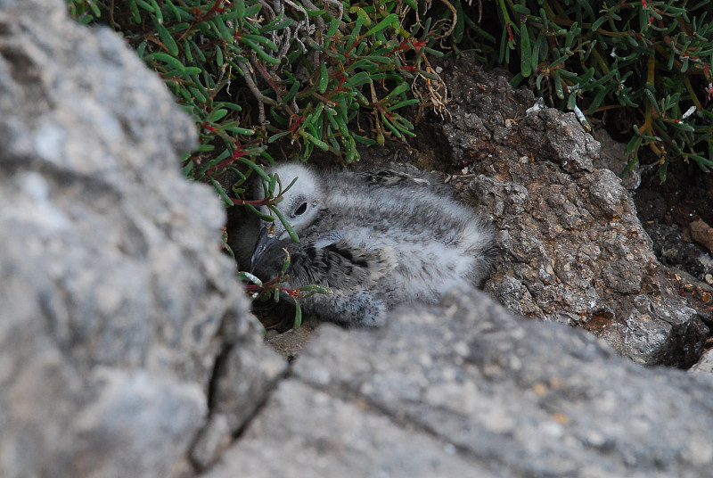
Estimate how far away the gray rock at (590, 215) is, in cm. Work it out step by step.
Opposite edges: (451, 68), (686, 367)
Actual span ~ 30.4 cm
Span in the image = sqrt((686 - 451)**2 + (367 - 68)**2) = 380 px
Focal length ~ 4390 px
Distance = focal length * actual span / span in the image = 4390 * 30.4 / 380 = 351.2 cm
